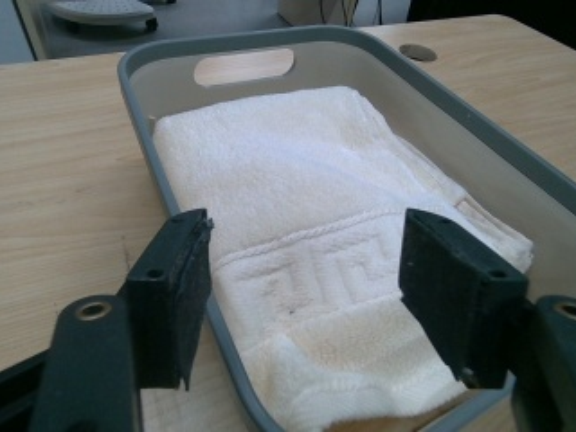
[request] Is the towel at (305, 179) nearer to the camera than the spot at (315, 98), or the other way round?
[reply] The towel at (305, 179).
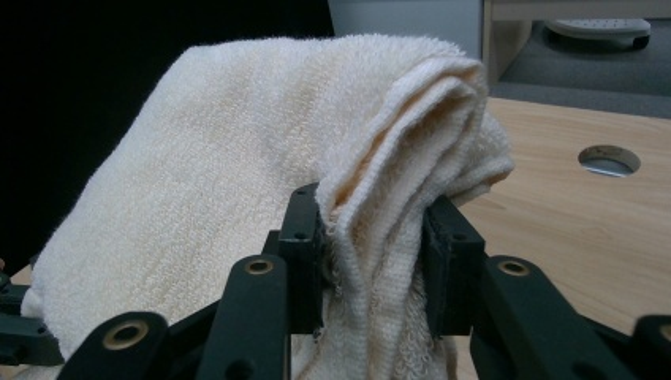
[request] Is the spot at (505, 29) nearer to the camera than the spot at (608, 238), or the other way round?
[reply] The spot at (608, 238).
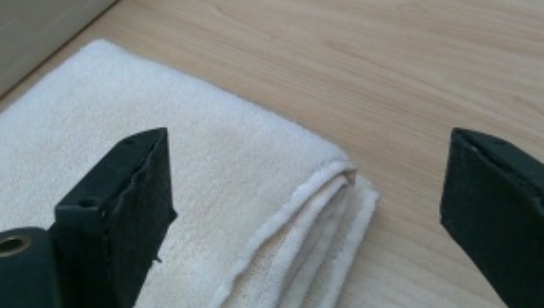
[request] Is the spot at (282, 101) nearer to the camera than the spot at (394, 173), or the other way round?
[reply] The spot at (394, 173).
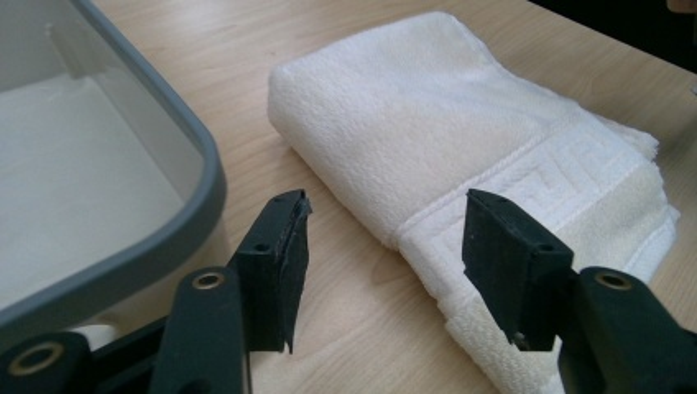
[request] Is the spot at (38, 140) nearer to the camera than the towel at (461, 155), or the other way round?
[reply] The towel at (461, 155).
